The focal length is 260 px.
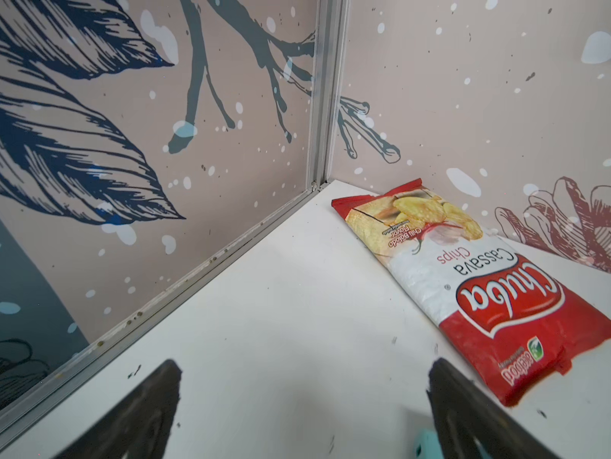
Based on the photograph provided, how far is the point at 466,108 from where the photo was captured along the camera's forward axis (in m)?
0.403

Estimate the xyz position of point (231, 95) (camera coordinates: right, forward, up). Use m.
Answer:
(-0.097, 0.334, 0.164)

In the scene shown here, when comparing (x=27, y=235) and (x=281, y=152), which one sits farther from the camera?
(x=281, y=152)

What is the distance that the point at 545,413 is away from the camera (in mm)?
218

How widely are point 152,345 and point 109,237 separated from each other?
4.48 inches

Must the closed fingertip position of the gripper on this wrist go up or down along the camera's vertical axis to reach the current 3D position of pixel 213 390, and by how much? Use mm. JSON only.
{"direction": "down", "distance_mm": 75}

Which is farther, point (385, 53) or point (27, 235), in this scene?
point (385, 53)

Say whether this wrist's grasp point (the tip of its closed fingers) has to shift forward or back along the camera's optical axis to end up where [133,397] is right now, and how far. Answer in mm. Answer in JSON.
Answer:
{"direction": "back", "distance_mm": 21}

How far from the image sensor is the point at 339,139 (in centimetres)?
53.4

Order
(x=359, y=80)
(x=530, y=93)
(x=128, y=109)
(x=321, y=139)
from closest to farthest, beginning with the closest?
(x=128, y=109)
(x=530, y=93)
(x=359, y=80)
(x=321, y=139)

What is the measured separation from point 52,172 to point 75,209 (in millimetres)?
35

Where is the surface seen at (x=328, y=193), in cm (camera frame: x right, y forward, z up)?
(4.3, 48.2, 6.4)

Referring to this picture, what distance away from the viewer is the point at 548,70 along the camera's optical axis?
0.340 metres

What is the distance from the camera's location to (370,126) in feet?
1.611

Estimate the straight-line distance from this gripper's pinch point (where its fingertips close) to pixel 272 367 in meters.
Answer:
0.154

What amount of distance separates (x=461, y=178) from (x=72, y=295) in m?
0.556

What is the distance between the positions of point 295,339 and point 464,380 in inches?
7.54

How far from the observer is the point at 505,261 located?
294 mm

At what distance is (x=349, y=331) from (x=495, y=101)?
1.252ft

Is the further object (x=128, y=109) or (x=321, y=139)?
(x=321, y=139)

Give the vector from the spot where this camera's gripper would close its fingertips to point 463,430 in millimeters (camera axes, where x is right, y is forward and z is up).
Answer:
(49, -16, -7)

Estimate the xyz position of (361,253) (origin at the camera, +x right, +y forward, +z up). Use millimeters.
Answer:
(76, 357, -30)

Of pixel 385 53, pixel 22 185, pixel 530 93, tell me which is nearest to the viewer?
pixel 22 185

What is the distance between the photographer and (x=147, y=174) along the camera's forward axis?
27.6cm

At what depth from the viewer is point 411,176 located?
19.25 inches

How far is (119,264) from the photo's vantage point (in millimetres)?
283

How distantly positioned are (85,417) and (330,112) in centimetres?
51.1
